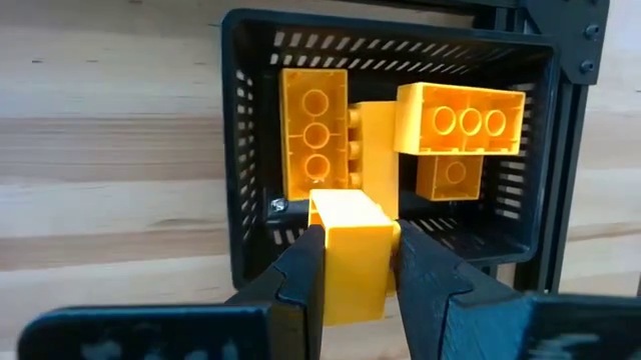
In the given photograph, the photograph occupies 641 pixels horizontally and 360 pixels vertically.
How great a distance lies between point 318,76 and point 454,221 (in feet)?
0.396

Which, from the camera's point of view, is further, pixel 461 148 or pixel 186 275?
pixel 186 275

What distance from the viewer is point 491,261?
166 millimetres

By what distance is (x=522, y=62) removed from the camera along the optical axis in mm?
169

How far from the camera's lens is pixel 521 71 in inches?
6.78

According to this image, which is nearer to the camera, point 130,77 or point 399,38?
point 399,38

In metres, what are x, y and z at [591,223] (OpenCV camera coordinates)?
(0.211, 0.034, 0.256)

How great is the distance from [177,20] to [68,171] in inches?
3.64

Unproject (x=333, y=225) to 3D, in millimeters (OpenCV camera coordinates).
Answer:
(2, 12, 88)

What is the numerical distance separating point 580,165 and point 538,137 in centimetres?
11.3

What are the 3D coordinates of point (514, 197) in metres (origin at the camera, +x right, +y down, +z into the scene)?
(0.106, 0.009, 0.181)

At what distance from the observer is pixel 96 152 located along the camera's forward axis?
0.161 meters

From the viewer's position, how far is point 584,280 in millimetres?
264

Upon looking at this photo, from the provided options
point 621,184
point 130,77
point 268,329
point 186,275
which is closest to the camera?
point 268,329

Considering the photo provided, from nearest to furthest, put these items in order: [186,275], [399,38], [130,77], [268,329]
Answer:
1. [268,329]
2. [399,38]
3. [130,77]
4. [186,275]

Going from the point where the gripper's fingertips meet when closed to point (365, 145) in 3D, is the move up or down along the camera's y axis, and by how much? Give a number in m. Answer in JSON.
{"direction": "up", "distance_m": 0.036}

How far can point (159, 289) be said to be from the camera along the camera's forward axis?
0.180 metres

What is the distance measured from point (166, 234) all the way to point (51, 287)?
0.061 m

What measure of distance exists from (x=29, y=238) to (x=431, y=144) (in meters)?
0.202

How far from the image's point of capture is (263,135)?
17.8 cm

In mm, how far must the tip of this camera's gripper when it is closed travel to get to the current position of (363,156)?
61

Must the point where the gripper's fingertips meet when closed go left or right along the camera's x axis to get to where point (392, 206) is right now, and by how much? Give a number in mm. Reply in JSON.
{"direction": "right", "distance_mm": 23}

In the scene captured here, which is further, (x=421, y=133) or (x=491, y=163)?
(x=491, y=163)

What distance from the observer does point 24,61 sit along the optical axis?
147 millimetres

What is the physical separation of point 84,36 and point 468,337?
19.4cm

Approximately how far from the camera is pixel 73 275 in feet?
0.549

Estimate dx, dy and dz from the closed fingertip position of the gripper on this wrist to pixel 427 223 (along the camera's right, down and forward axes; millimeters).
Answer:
(52, 7, 91)
